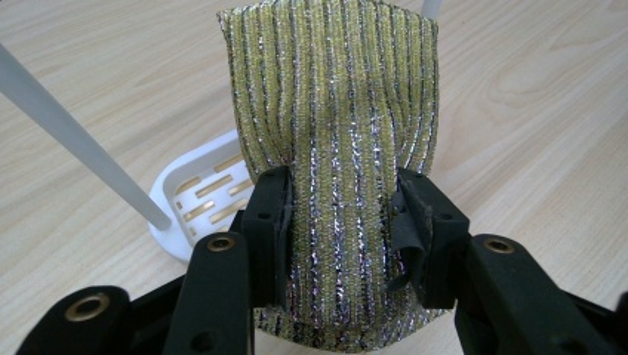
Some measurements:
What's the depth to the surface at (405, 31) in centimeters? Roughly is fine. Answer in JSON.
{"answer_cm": 11}
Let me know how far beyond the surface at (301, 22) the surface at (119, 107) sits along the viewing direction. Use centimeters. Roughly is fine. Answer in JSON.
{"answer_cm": 12}
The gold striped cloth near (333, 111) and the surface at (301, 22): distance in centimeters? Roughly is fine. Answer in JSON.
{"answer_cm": 3}
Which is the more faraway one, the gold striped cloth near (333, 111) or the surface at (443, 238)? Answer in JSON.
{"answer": "gold striped cloth near (333, 111)"}
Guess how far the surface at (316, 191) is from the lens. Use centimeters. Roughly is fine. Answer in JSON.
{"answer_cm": 9}
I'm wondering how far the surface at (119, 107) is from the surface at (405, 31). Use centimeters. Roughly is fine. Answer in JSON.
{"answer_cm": 20}
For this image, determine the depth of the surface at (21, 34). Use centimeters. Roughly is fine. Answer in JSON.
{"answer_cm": 26}
